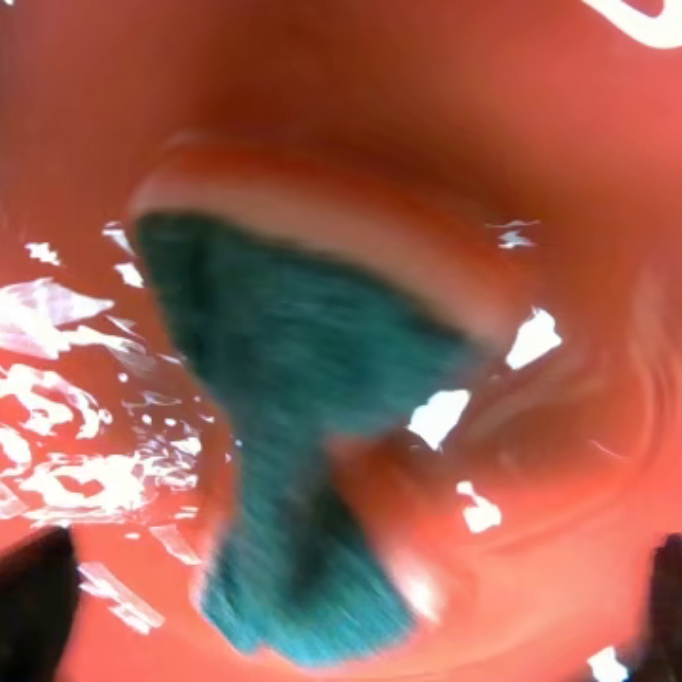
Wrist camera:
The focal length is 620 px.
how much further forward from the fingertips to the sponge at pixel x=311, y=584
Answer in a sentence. Projected onto the approach axis, the distance from the fingertips to the sponge at pixel x=311, y=584 comes to 11mm.
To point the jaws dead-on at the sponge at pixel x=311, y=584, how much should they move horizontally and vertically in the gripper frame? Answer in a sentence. To center the sponge at pixel x=311, y=584 on the tool axis, the gripper moves 9mm to the left and 18mm down.
